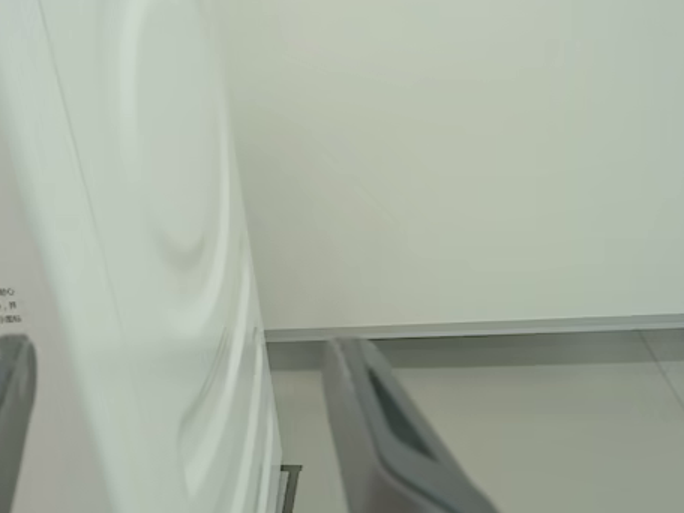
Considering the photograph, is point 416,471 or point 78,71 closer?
point 416,471

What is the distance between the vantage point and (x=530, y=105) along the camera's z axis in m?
0.902

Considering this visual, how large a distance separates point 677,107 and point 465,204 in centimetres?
22.9

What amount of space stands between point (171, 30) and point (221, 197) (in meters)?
0.159

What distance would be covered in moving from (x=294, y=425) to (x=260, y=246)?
236 millimetres

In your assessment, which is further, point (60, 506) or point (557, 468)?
point (557, 468)

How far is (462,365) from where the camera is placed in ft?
3.544

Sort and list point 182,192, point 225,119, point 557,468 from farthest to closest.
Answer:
point 557,468, point 225,119, point 182,192

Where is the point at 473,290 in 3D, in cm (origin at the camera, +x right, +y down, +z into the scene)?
(15.4, 4.4, 98.1)

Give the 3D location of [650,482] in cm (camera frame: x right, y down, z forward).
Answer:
(31.4, 23.8, 84.2)

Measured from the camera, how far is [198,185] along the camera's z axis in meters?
0.550

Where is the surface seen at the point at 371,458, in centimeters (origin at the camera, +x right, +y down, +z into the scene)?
(0.3, 2.4, 9.1)

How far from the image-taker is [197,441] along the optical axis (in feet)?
1.553

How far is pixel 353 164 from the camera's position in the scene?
0.919 metres

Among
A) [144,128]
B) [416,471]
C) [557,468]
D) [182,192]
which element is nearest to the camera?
[416,471]

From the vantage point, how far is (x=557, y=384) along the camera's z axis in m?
1.024

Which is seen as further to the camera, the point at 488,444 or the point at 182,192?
the point at 488,444

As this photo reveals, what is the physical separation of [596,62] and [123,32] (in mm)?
619

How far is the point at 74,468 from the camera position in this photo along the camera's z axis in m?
0.313

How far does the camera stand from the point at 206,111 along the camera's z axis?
2.014 feet

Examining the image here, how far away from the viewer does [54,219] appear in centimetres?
28.0

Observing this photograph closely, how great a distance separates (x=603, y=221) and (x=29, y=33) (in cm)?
79.0

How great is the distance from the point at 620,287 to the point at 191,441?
0.672 meters
